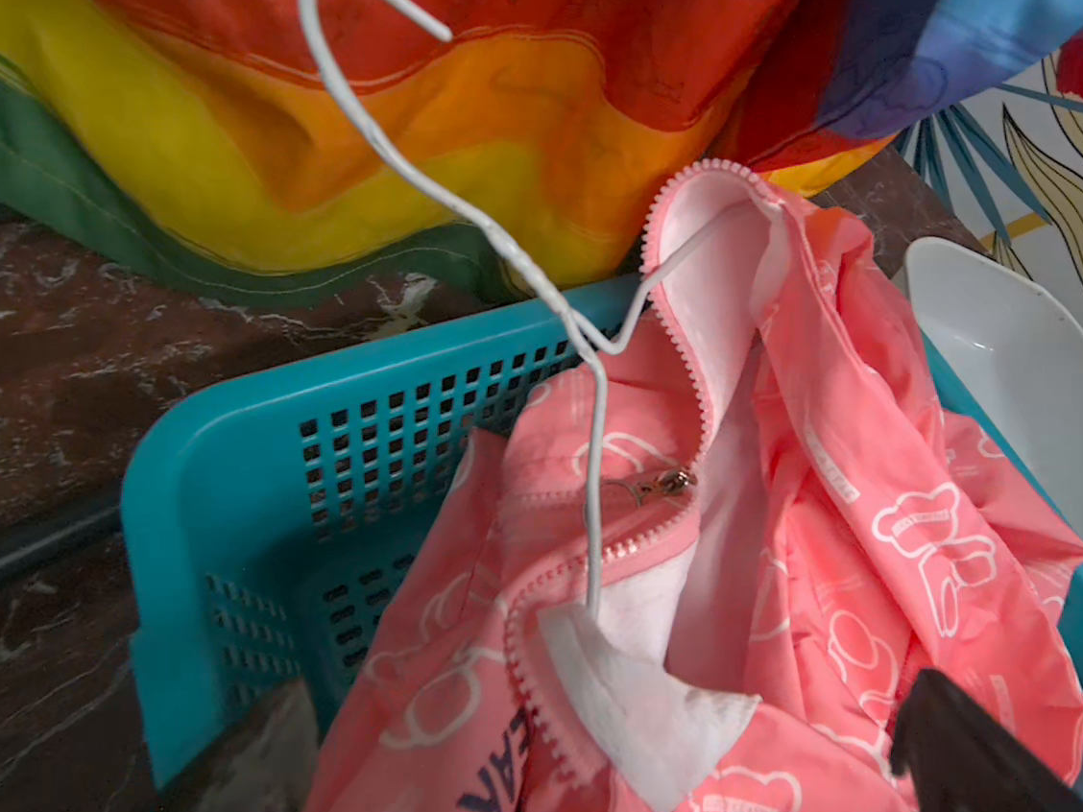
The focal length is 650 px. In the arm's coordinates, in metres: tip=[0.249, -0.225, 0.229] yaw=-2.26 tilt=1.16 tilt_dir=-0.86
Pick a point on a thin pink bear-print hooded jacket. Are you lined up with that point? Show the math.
Thin pink bear-print hooded jacket: pixel (639, 756)
Spot straight below the gripper: (514, 747)
Error right in the picture ≈ 0.028 m
Error up in the picture ≈ -0.001 m
Picture right, in the arm's axes = (cos(yaw), sin(yaw)) = (cos(-2.26), sin(-2.26)) = (-0.636, -0.772)
Picture up, in the arm's axes = (-sin(yaw), cos(yaw)) = (0.772, -0.636)
Move = error right × picture right + error up × picture up = 0.028 × (-0.636, -0.772) + (-0.001) × (0.772, -0.636) = (-0.019, -0.021) m
Goal = tip + move = (0.249, -0.225) + (-0.019, -0.021) = (0.230, -0.246) m
Length of the move = √((-0.019)² + (-0.021)²) = 0.028 m
Lined up (within 0.02 m)? 0.028 ≥ 0.02, so no
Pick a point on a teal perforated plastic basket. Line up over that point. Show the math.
Teal perforated plastic basket: pixel (287, 481)
Spot straight below the gripper: (514, 747)
Error right in the picture ≈ -0.068 m
Error up in the picture ≈ 0.088 m
Picture right, in the arm's axes = (cos(yaw), sin(yaw)) = (cos(-2.26), sin(-2.26)) = (-0.636, -0.772)
Picture up, in the arm's axes = (-sin(yaw), cos(yaw)) = (0.772, -0.636)
Move = error right × picture right + error up × picture up = -0.068 × (-0.636, -0.772) + 0.088 × (0.772, -0.636) = (0.111, -0.003) m
Goal = tip + move = (0.249, -0.225) + (0.111, -0.003) = (0.360, -0.228) m
Length of the move = √(0.111² + (-0.003)²) = 0.111 m
Lined up already (within 0.02 m)? 0.111 ≥ 0.02, so no
